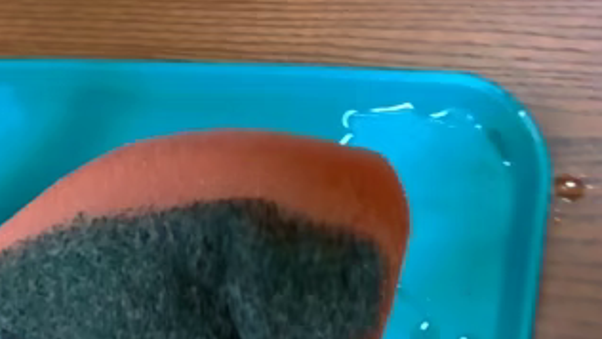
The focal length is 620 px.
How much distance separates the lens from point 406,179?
313mm

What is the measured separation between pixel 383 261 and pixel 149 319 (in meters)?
0.029

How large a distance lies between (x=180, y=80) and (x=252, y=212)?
0.959 ft

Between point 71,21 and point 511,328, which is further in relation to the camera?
point 71,21

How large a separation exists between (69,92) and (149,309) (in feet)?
1.124

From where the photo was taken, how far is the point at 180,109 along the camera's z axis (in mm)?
354

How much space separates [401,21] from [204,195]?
263 mm

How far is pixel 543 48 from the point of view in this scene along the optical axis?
0.974 feet

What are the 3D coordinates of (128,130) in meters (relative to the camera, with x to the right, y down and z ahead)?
(-0.104, -0.024, 0.365)

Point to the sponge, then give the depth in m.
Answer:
[187,250], 0.069 m

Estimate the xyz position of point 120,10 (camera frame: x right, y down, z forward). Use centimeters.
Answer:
(-11.0, -9.6, 37.0)

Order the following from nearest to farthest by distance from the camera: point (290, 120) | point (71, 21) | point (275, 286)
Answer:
1. point (275, 286)
2. point (290, 120)
3. point (71, 21)

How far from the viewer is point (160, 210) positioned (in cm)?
7.1

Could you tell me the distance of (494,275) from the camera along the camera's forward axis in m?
0.300

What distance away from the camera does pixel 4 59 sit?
0.388 metres

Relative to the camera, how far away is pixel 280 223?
0.231ft

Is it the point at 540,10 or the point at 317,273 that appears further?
the point at 540,10

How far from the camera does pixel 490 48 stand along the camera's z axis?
30.4 centimetres
